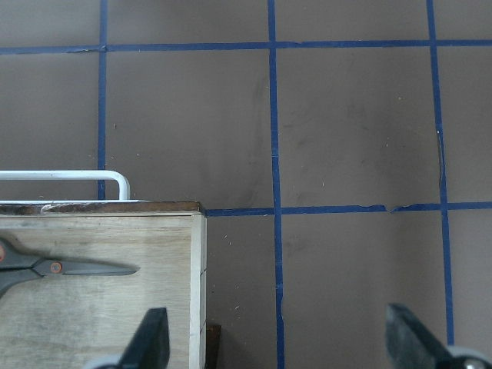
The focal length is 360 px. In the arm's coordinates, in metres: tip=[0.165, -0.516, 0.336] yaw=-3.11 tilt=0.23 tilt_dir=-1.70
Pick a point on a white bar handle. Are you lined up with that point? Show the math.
White bar handle: pixel (5, 174)
Going straight down, the gripper lands at: (250, 257)
Offset right in the picture ≈ -0.242 m
Offset up in the picture ≈ 0.098 m
Picture right, in the arm's axes = (cos(yaw), sin(yaw)) = (cos(-3.11), sin(-3.11)) = (-1.000, -0.032)
Picture up, in the arm's axes = (-sin(yaw), cos(yaw)) = (0.032, -1.000)
Move = offset right * picture right + offset up * picture up = -0.242 * (-1.000, -0.032) + 0.098 * (0.032, -1.000) = (0.245, -0.090) m
Target = tip + move = (0.165, -0.516) + (0.245, -0.090) = (0.410, -0.606) m
Distance to move = sqrt(0.245^2 + (-0.090)^2) = 0.261 m
Lined up (within 0.02 m)? 0.261 >= 0.02, so no
